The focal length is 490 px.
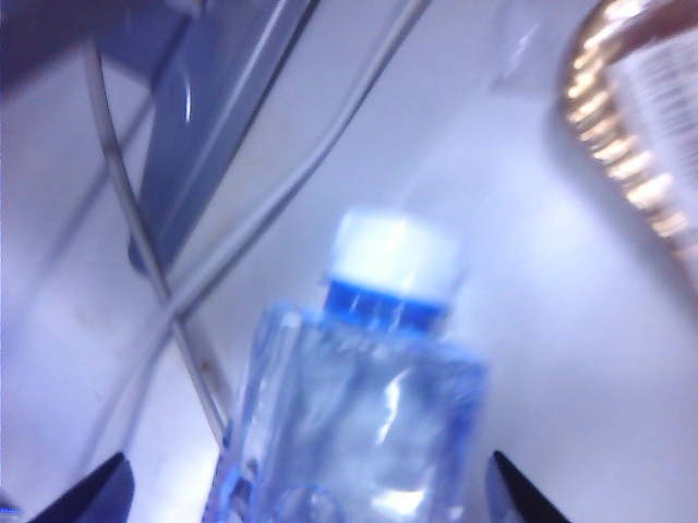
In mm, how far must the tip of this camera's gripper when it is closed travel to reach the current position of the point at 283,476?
36

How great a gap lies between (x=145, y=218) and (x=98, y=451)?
8.5 cm

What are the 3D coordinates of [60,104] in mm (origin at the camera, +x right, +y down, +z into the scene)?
(-118, -62, 199)

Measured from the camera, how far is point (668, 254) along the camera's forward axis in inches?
5.11

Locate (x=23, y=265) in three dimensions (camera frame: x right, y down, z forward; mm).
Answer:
(-131, 2, 196)

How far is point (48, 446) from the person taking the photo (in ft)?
0.604

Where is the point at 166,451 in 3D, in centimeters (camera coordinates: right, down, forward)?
(-6.4, 6.5, 17.0)

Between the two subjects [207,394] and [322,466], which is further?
[207,394]

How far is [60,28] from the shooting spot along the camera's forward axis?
204 mm

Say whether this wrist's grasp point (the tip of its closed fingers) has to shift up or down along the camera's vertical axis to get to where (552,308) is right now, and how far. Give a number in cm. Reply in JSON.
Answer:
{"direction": "up", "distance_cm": 2.4}

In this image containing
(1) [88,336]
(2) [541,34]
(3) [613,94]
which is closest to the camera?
(3) [613,94]

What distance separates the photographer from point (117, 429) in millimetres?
176

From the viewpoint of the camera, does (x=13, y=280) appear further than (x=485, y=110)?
Yes

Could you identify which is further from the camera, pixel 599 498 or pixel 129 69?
pixel 129 69

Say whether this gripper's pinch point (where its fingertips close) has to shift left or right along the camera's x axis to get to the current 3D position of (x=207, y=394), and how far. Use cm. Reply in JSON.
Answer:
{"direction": "left", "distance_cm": 4.0}

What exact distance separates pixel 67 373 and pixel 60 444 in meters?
0.026

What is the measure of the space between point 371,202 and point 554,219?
5.4 centimetres

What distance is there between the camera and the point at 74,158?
0.194 meters

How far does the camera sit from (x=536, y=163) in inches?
5.60

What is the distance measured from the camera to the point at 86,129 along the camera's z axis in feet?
0.635

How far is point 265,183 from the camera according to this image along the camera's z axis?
16.9cm

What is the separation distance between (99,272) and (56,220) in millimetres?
31

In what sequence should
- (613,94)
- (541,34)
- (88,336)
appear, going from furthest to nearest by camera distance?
(88,336), (541,34), (613,94)

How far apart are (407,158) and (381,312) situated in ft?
0.161

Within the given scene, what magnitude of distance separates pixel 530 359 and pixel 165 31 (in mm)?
172

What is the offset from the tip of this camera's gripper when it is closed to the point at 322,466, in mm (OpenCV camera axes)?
(1, 15, 29)

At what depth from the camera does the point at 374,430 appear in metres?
0.125
